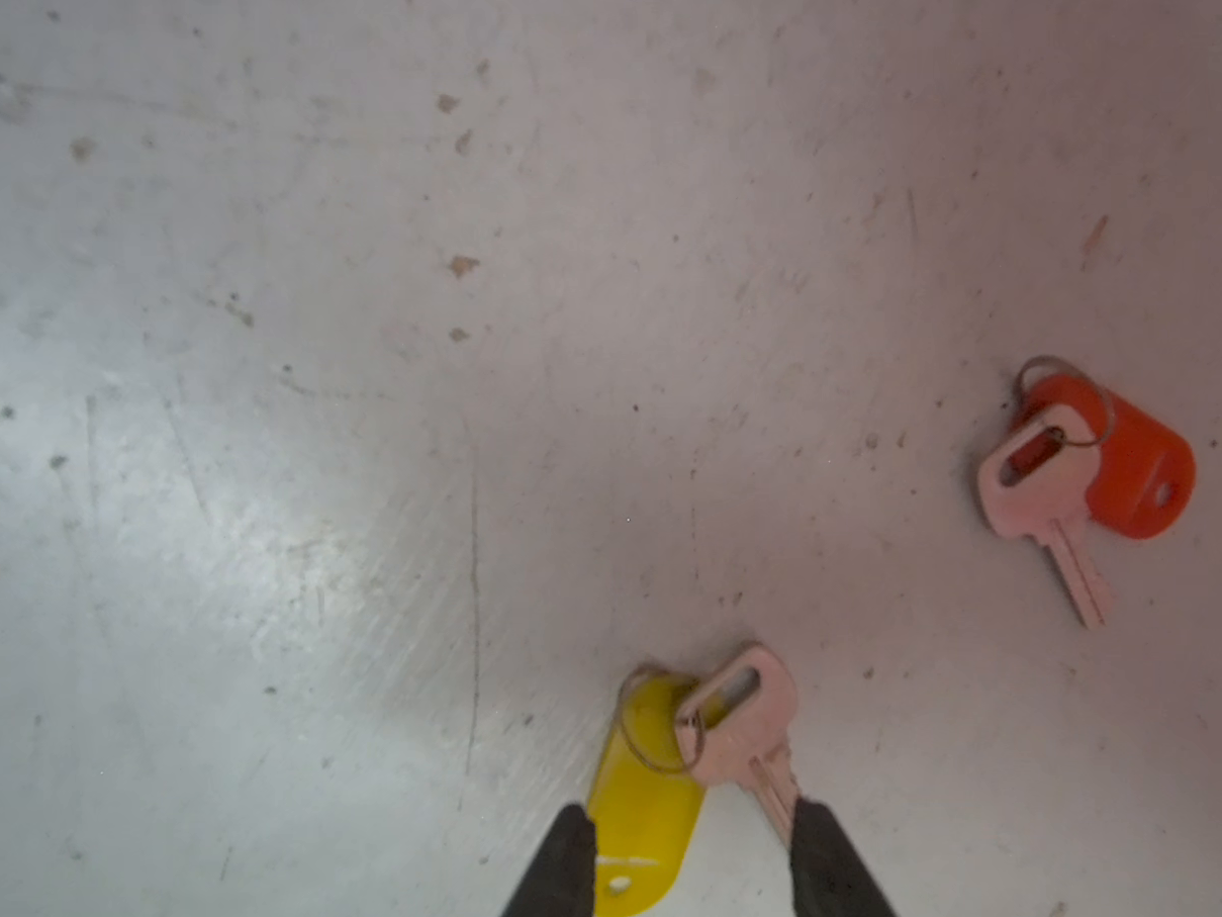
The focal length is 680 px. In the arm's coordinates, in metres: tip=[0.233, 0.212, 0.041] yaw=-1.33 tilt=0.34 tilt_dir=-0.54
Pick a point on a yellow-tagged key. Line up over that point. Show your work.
Yellow-tagged key: pixel (739, 720)
Going straight down, the gripper lands at: (636, 716)
Error right in the picture: about 0.020 m
Error up in the picture: about -0.004 m
Picture right, in the arm's axes = (cos(yaw), sin(yaw)) = (cos(-1.33), sin(-1.33)) = (0.238, -0.971)
Picture up, in the arm's axes = (-sin(yaw), cos(yaw)) = (0.971, 0.238)
Move = error right * picture right + error up * picture up = 0.020 * (0.238, -0.971) + (-0.004) * (0.971, 0.238) = (0.001, -0.020) m
New position = tip + move = (0.233, 0.212) + (0.001, -0.020) = (0.234, 0.192) m
Distance to move = sqrt(0.001^2 + (-0.020)^2) = 0.02002 m
Lined up before moving (within 0.02 m)? 0.02002 >= 0.02, so no
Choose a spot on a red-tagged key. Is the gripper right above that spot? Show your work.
Red-tagged key: pixel (1040, 492)
Going straight down, the gripper lands at: (636, 716)
Error right in the picture: about 0.081 m
Error up in the picture: about 0.034 m
Picture right, in the arm's axes = (cos(yaw), sin(yaw)) = (cos(-1.33), sin(-1.33)) = (0.238, -0.971)
Picture up, in the arm's axes = (-sin(yaw), cos(yaw)) = (0.971, 0.238)
Move = error right * picture right + error up * picture up = 0.081 * (0.238, -0.971) + 0.034 * (0.971, 0.238) = (0.052, -0.071) m
New position = tip + move = (0.233, 0.212) + (0.052, -0.071) = (0.285, 0.141) m
Distance to move = sqrt(0.052^2 + (-0.071)^2) = 0.088 m
Lined up (within 0.02 m)? 0.088 >= 0.02, so no
